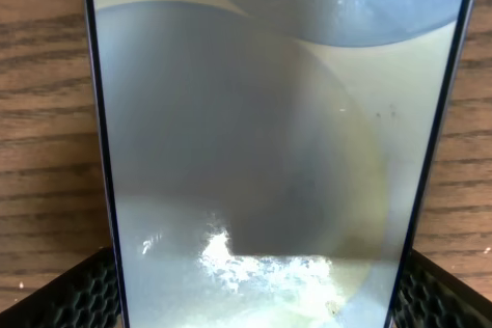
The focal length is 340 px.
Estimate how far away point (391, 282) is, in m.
0.085
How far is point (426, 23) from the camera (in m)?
0.064
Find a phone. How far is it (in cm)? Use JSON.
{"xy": [274, 64], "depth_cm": 6.7}
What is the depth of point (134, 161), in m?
0.075
